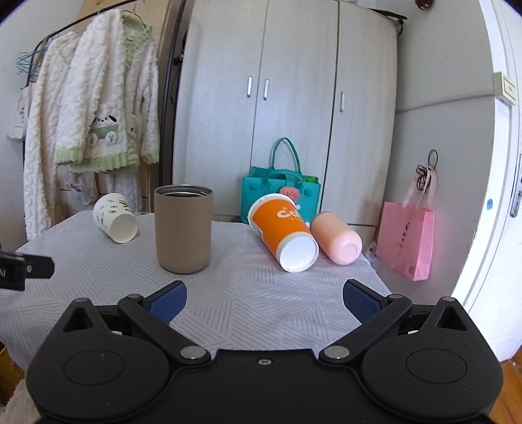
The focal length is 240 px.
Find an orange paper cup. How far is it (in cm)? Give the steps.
Location: (283, 228)
Endpoints: (266, 246), (302, 219)
Span in pixels = √((302 − 266)² + (246 − 219)²) = 45 px
True span ≈ 6.8 cm
Depth = focal length × true span ÷ span in pixels = 240 × 6.8 ÷ 45 = 36.3 cm
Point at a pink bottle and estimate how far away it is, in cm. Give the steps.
Location: (336, 242)
Endpoints: (323, 250), (348, 225)
Span in pixels = √((348 − 323)² + (250 − 225)²) = 35 px
True span ≈ 5.6 cm
Depth = focal length × true span ÷ span in pixels = 240 × 5.6 ÷ 35 = 38.4 cm
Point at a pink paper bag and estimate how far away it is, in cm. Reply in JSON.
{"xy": [406, 241], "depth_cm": 82.3}
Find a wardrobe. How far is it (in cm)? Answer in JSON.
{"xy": [277, 97], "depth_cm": 95.6}
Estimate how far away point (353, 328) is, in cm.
23.3
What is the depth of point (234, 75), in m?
0.904
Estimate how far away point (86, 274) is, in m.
0.249
